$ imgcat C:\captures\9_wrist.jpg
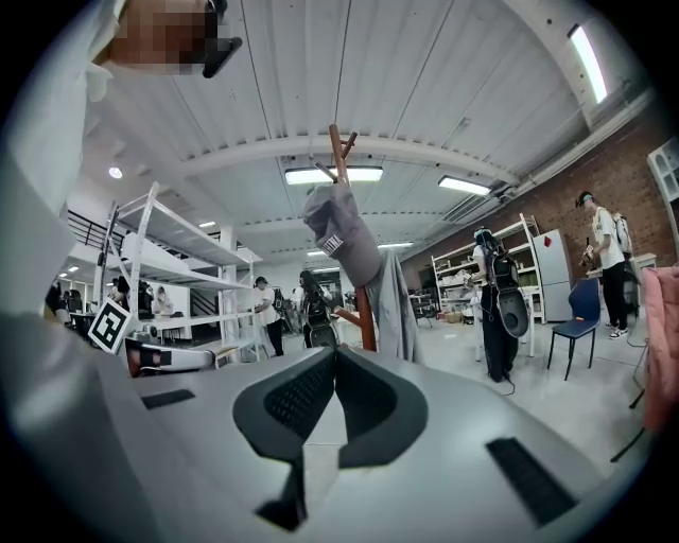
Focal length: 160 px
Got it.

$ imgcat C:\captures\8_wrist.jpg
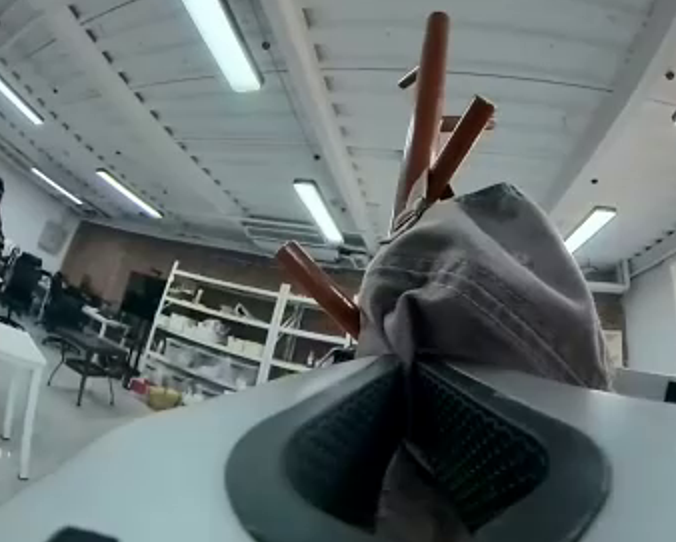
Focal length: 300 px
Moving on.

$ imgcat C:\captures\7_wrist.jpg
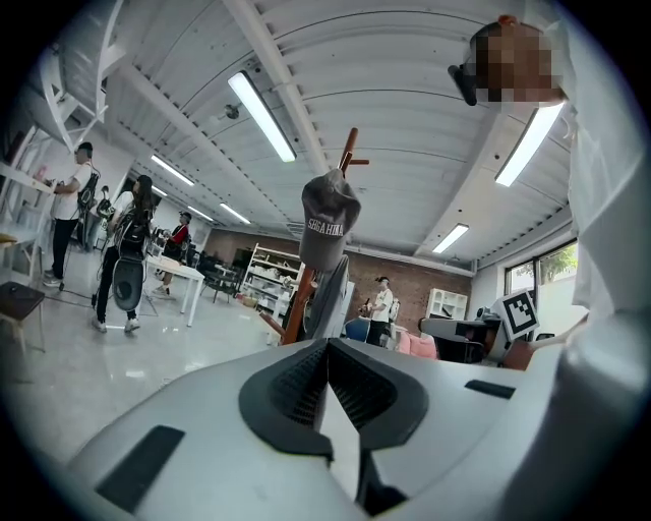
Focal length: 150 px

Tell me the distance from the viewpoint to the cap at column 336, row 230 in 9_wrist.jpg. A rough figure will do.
0.3 m.
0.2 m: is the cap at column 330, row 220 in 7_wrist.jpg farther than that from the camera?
Yes.
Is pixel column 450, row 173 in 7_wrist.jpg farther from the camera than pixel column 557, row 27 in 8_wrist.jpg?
Yes.
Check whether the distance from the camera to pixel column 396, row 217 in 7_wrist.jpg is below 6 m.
Yes.
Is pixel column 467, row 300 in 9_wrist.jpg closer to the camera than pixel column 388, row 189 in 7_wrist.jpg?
No.
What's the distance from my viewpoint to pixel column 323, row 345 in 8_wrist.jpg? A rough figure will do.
4.1 m.
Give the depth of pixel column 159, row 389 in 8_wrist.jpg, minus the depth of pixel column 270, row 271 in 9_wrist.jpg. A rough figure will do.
-1.1 m.
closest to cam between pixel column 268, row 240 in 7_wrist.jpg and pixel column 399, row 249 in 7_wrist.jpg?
Pixel column 399, row 249 in 7_wrist.jpg.
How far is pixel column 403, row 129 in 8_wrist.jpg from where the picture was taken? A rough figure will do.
2.1 m.
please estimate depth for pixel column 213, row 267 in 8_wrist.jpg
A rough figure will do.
5.1 m.
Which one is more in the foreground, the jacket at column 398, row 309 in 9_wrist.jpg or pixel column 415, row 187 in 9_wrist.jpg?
The jacket at column 398, row 309 in 9_wrist.jpg.
